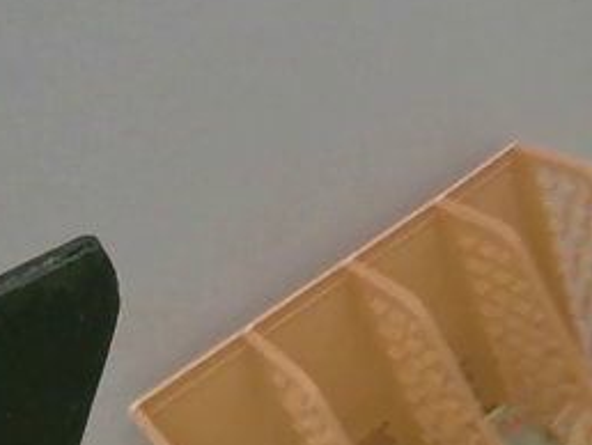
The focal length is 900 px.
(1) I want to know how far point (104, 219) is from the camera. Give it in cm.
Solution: 52.6cm
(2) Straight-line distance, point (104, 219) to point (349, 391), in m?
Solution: 0.216m
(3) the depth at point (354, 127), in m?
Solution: 0.591m
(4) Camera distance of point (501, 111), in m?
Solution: 0.652m
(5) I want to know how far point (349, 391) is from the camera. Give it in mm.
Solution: 635mm
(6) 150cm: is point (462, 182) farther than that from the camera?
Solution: No
